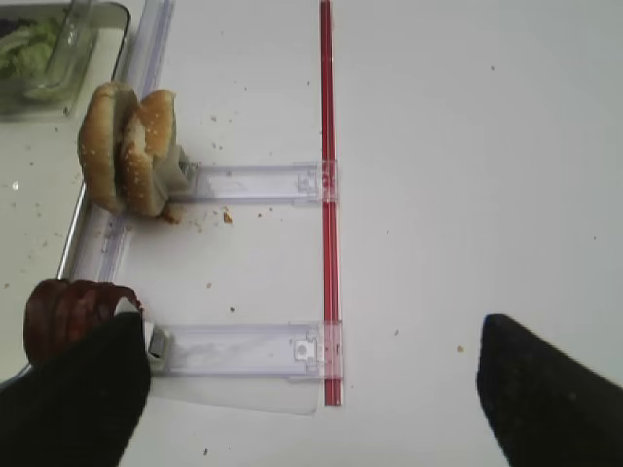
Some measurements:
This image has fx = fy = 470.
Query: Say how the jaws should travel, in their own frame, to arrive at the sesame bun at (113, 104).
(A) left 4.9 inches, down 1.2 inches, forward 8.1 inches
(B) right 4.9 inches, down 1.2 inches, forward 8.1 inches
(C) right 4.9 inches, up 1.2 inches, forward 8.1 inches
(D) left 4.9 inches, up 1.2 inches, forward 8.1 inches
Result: (D) left 4.9 inches, up 1.2 inches, forward 8.1 inches
